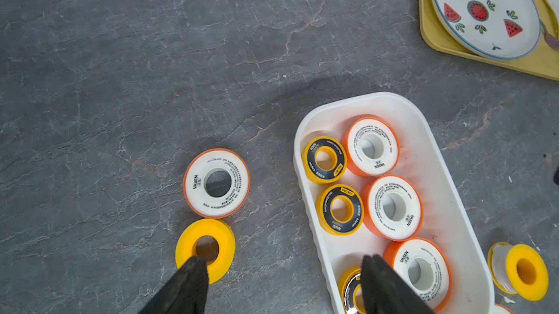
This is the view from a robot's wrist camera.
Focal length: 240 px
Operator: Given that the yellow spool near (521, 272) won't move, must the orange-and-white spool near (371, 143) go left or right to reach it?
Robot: right
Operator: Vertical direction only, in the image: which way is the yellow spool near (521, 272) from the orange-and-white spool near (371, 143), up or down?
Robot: down
